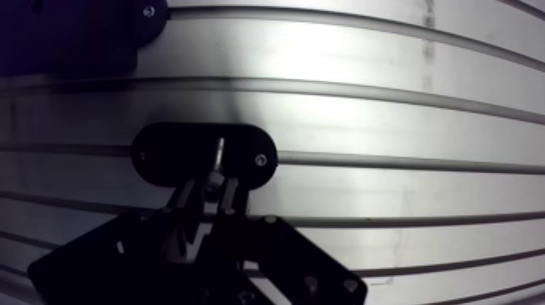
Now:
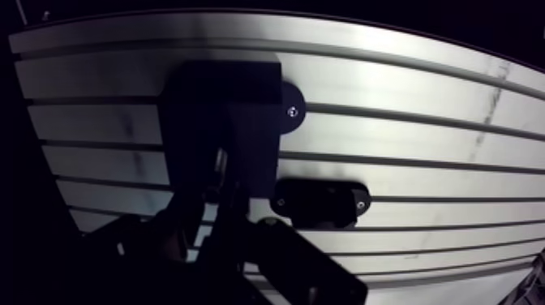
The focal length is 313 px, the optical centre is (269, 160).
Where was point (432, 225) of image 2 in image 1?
[402, 216]
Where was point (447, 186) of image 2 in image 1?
[404, 135]
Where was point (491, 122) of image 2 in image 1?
[435, 25]
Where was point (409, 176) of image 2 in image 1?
[335, 114]
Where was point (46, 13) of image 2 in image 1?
out of view
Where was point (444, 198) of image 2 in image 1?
[409, 163]
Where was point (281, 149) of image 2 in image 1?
[146, 75]
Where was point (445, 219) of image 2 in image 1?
[420, 203]
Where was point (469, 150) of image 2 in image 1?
[420, 70]
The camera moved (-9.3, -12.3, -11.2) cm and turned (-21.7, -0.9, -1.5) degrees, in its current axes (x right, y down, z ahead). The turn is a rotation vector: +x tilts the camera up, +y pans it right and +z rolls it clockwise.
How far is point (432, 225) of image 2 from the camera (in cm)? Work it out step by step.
Same point in image 1: (402, 216)
Lens distortion: too large to triangulate
Estimated depth ≈ 34.6 cm
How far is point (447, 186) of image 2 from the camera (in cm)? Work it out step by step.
Same point in image 1: (404, 135)
Lens distortion: too large to triangulate
Estimated depth ≈ 30.5 cm
